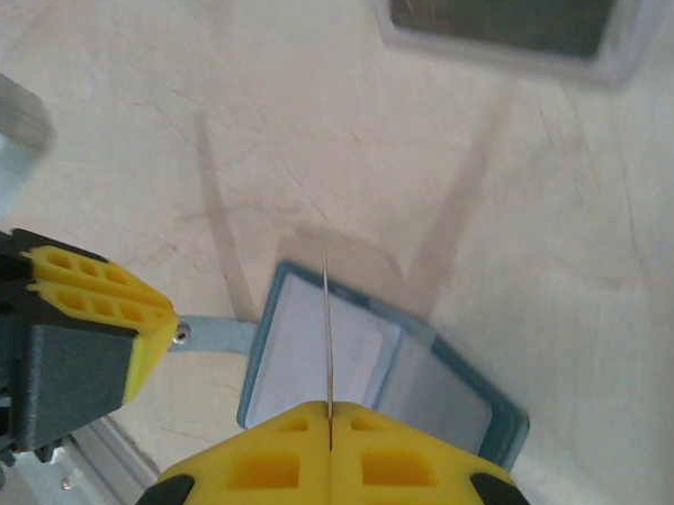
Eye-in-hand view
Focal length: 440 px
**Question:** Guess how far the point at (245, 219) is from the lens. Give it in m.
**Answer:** Maybe 0.258 meters.

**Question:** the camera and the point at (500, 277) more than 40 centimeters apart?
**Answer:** no

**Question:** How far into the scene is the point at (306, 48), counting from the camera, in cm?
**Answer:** Looks like 23.5 centimeters.

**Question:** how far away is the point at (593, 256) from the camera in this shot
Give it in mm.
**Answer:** It's about 167 millimeters away.

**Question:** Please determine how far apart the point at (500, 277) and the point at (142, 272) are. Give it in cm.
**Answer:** Approximately 24.2 centimeters.

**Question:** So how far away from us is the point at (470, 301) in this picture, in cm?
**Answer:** 19.1 centimeters from the camera.

